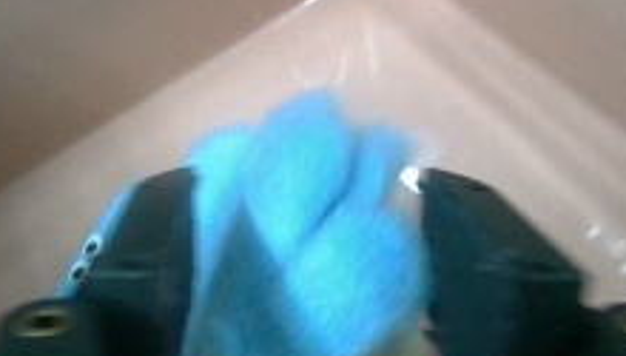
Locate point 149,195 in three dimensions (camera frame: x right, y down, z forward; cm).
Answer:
(-2.5, 0.3, 9.1)

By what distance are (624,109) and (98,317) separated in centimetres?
18.0

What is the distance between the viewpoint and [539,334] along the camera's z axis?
0.246 feet

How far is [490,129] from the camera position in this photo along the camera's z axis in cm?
21.3

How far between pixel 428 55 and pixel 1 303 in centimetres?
17.5

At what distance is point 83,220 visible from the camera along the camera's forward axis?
0.214 m

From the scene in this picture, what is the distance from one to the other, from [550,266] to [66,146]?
199mm

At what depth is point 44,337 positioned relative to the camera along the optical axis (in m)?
0.062

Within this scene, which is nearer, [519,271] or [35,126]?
[519,271]

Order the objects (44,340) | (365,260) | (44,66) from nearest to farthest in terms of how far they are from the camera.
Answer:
1. (44,340)
2. (365,260)
3. (44,66)

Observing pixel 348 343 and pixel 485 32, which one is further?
pixel 485 32

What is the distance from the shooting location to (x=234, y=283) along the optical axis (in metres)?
0.092

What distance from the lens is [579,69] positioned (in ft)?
0.673

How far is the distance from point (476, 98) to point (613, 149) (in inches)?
1.77

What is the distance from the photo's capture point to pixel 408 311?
84 millimetres

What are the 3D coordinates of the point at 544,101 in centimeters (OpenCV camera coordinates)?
(7.6, -2.5, 21.5)

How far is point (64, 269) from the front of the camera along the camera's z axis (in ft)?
0.675
